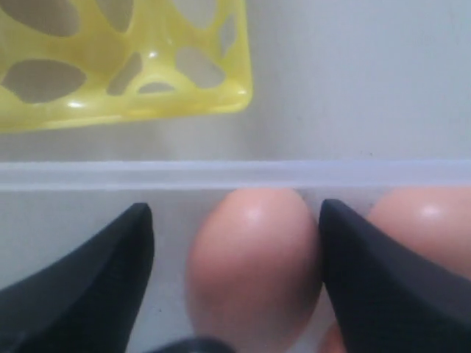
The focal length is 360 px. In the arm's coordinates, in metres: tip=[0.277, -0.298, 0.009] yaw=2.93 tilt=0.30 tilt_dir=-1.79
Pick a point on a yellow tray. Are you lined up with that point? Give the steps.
Yellow tray: pixel (84, 62)
Going straight down, the gripper lands at: (239, 256)
Offset right in the image ~ -0.056 m
Offset up in the image ~ 0.066 m
Image right, in the arm's axes = (cos(yaw), sin(yaw)) = (cos(2.93), sin(2.93)) = (-0.978, 0.210)
Image up, in the arm's axes = (-sin(yaw), cos(yaw)) = (-0.210, -0.978)
Move = offset right * image right + offset up * image up = -0.056 * (-0.978, 0.210) + 0.066 * (-0.210, -0.978) = (0.041, -0.076) m
Target = tip + move = (0.277, -0.298) + (0.041, -0.076) = (0.318, -0.374) m
Length of the move = sqrt(0.041**2 + (-0.076)**2) = 0.086 m
Lined up (within 0.02 m)? 0.086 >= 0.02, so no
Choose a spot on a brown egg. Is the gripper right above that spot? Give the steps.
Brown egg: pixel (254, 276)
Going straight down, the gripper lands at: (239, 256)
Offset right in the image ~ 0.004 m
Offset up in the image ~ -0.001 m
Image right, in the arm's axes = (cos(yaw), sin(yaw)) = (cos(2.93), sin(2.93)) = (-0.978, 0.210)
Image up, in the arm's axes = (-sin(yaw), cos(yaw)) = (-0.210, -0.978)
Move = offset right * image right + offset up * image up = 0.004 * (-0.978, 0.210) + (-0.001) * (-0.210, -0.978) = (-0.004, 0.002) m
Target = tip + move = (0.277, -0.298) + (-0.004, 0.002) = (0.273, -0.296) m
Length of the move = sqrt((-0.004)**2 + 0.002**2) = 0.004 m
Lined up (within 0.02 m)? 0.004 < 0.02, so yes
